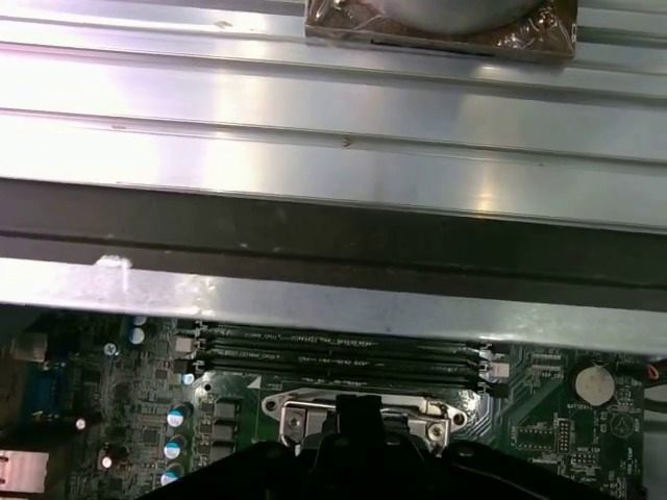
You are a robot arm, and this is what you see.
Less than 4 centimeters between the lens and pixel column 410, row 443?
nope
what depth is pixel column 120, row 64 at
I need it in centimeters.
23.9
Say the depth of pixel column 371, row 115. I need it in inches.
9.6
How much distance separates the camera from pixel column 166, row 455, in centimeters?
20.2
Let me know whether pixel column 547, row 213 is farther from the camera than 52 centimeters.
nope
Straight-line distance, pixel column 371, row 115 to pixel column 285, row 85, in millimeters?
54
